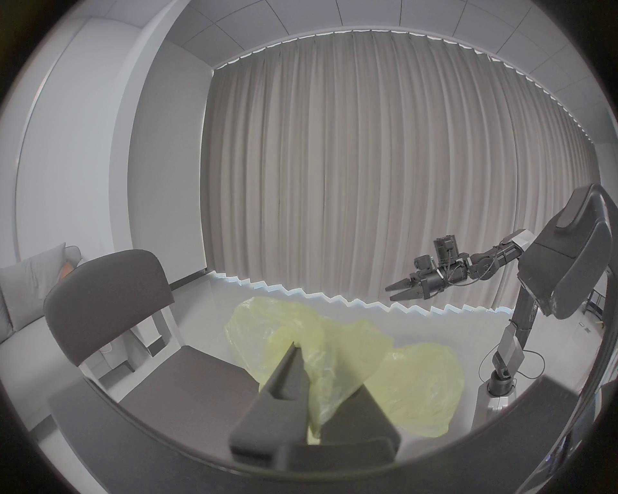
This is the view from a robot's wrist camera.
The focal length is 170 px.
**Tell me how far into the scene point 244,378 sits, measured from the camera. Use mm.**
385mm

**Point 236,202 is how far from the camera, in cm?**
169.6cm

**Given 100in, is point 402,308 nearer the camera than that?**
Yes

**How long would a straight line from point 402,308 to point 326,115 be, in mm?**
1951mm

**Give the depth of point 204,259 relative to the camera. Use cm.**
201.5cm

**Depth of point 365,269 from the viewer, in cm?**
147.5cm

